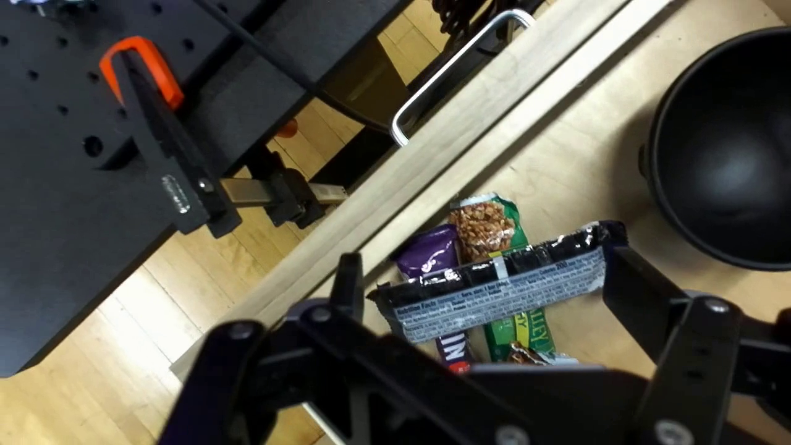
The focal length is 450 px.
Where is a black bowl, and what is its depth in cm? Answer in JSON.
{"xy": [723, 154], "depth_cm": 27.3}
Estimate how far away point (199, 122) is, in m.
0.248
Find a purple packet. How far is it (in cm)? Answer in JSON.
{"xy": [431, 249], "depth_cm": 28.7}
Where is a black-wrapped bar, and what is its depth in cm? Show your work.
Location: (503, 293)
Edge pixels: (495, 258), (512, 316)
Span in the image = √((512 - 495)² + (316 - 258)²) = 60 px
Actual span ≈ 3.7 cm
Depth = focal length × actual span / span in the image = 450 × 3.7 / 60 = 27.8 cm
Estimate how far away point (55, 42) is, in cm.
24.2
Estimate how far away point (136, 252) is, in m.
0.257
